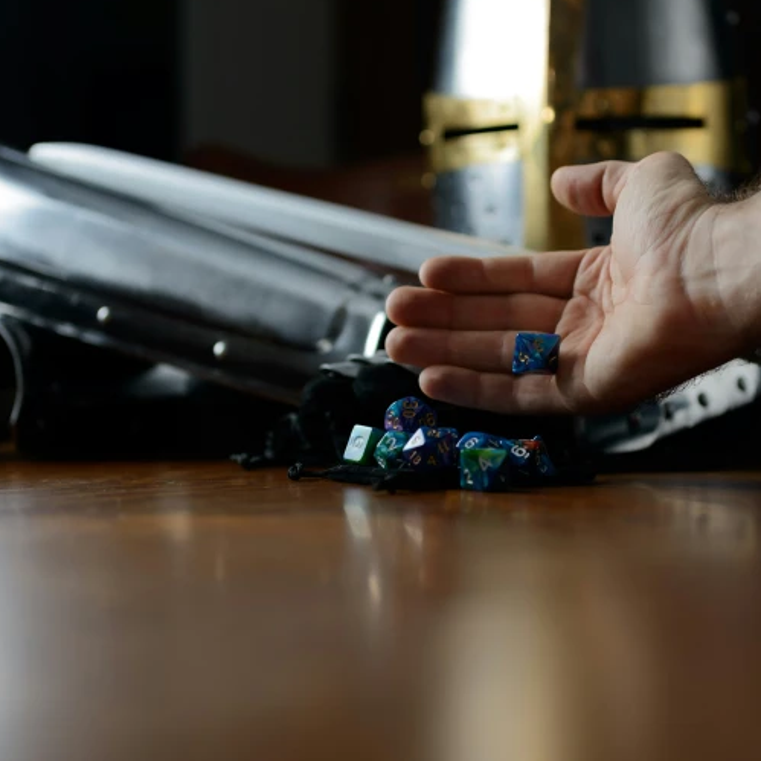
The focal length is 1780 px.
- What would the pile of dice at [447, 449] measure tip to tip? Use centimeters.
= 11.1
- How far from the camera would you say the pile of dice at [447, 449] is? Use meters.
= 0.961
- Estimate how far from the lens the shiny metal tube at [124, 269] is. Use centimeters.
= 117.8
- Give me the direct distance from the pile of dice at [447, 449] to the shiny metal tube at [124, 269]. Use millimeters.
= 324
